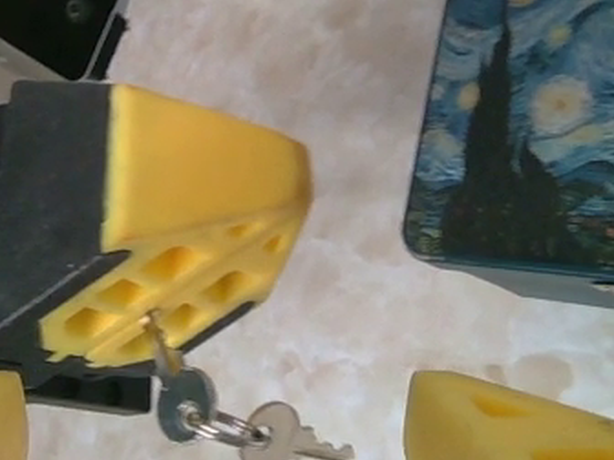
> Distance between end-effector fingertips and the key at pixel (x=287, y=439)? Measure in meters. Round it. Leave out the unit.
0.05
